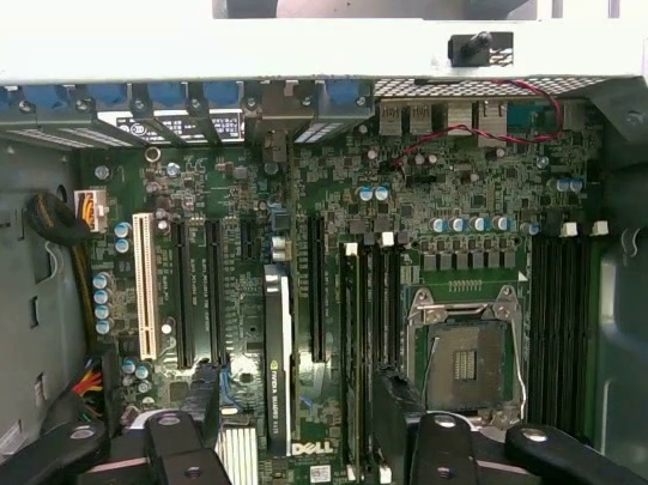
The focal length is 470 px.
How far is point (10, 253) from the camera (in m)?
0.20
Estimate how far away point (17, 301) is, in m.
0.21
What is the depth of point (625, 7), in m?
0.31
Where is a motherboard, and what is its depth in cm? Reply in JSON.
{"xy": [456, 198], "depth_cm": 29.3}
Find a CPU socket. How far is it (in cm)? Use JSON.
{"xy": [466, 359], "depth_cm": 30.2}
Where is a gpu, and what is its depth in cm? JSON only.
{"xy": [277, 352], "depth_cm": 22.0}
